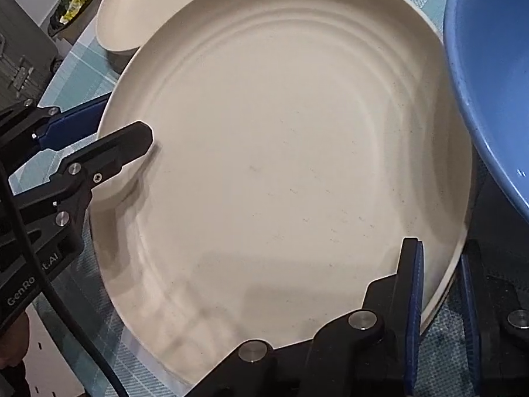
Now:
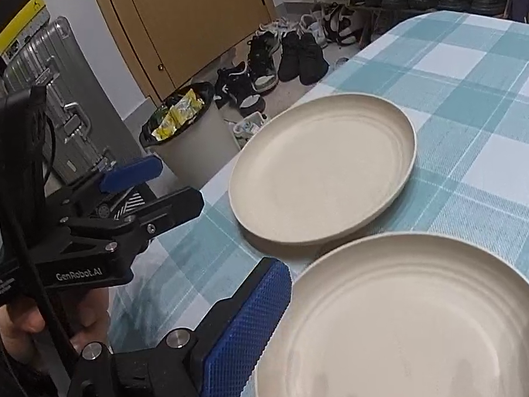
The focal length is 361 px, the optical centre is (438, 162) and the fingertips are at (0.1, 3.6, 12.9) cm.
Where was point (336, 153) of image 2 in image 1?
out of view
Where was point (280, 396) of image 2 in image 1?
[118, 242]
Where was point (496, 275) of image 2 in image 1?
[382, 15]
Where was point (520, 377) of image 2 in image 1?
[410, 160]
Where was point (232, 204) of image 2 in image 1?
[98, 31]
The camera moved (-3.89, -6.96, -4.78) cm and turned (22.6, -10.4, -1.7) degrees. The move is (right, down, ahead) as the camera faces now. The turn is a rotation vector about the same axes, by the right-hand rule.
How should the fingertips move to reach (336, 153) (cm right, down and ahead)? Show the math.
Match in image 1: out of view, so can't triangulate
Estimated depth ≈ 36.6 cm
Right of the camera ≈ -10.6 cm
Down from the camera ≈ -1.0 cm
From the fingertips = (right, down, depth) − fingertips = (-10.6, -1.0, 36.6) − (0.1, 3.6, 12.9) = (-10.7, -4.6, 23.7) cm
If I closed now, would that point be between the fingertips? no
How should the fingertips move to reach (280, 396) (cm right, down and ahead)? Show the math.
Match in image 1: (118, 242)
Lens distortion: too large to triangulate
Estimated depth ≈ 18.8 cm
Right of the camera ≈ -10.7 cm
Down from the camera ≈ 15.8 cm
From the fingertips = (right, down, depth) − fingertips = (-10.7, 15.8, 18.8) − (0.1, 3.6, 12.9) = (-10.8, 12.2, 5.9) cm
If I closed now, would that point be between the fingertips? no
